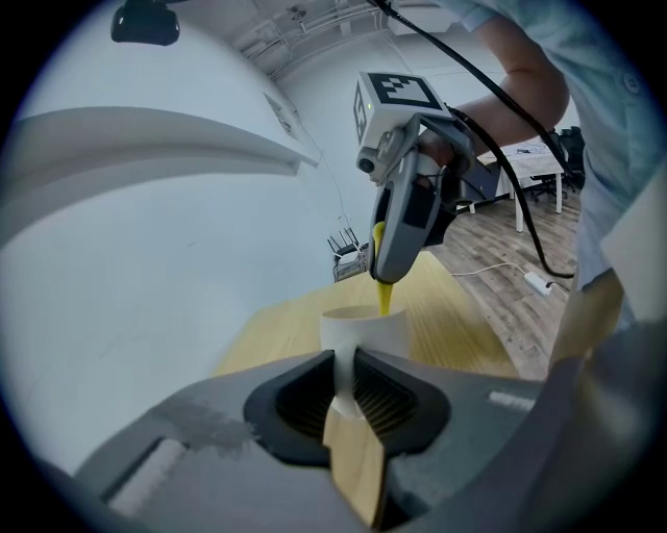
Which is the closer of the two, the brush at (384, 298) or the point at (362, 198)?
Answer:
brush at (384, 298)
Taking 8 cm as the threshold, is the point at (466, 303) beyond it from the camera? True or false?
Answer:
true
